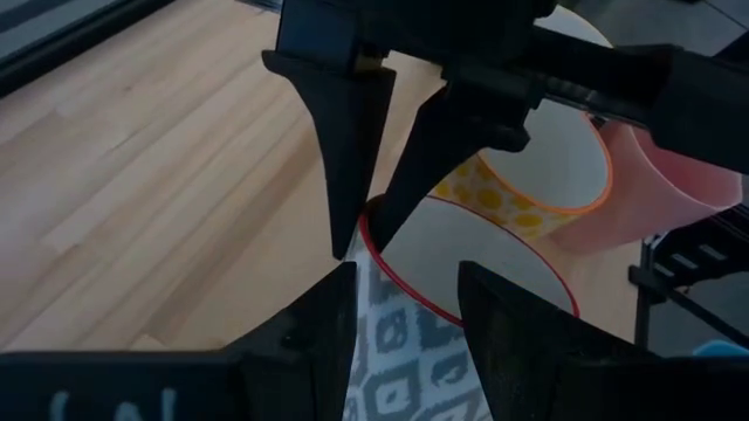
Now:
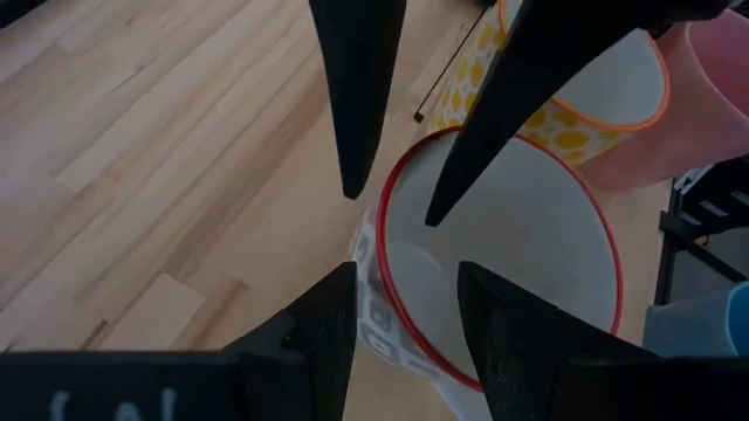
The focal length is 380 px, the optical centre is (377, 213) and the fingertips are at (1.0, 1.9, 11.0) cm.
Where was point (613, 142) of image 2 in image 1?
[565, 221]
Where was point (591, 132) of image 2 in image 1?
[543, 215]
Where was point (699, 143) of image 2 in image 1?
[651, 213]
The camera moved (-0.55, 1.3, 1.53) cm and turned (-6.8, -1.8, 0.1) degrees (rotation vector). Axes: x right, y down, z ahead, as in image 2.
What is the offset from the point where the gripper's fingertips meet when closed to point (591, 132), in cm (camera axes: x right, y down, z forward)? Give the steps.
Match in image 1: (543, 215)
Lens distortion: small
Corrected for the turn = (543, 215) rotated by (6.8, 1.8, -0.1) degrees = (559, 169)
Parallax in y = 169 - 132 = 37 px
Pixels from centre = 169 - 213 = -44 px
Depth = (focal length · move down - pixels from centre · move ahead) / parallax = (380 · 1.3 - (-44) · 1.53) / 37 = (494 - (-67.32)) / 37 = 561.32 / 37 = 15.2 cm
Right of the camera ≈ 8.7 cm
Down from the camera ≈ -3.3 cm
Offset = (right, down, depth) - fingertips = (8.7, -3.3, 15.2) - (1.0, 1.9, 11.0) = (7.7, -5.2, 4.2) cm
Between the fingers? no
